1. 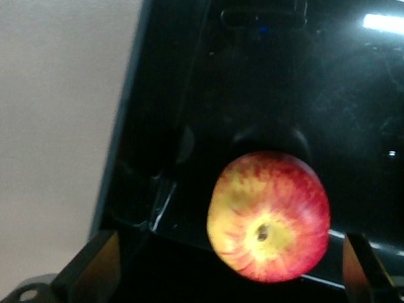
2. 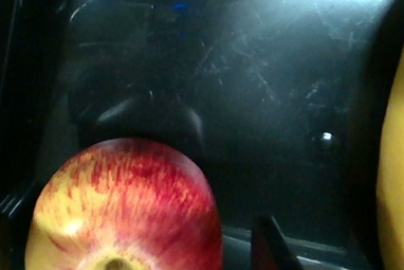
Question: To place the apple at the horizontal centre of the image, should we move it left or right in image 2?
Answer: right

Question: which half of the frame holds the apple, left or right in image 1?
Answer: right

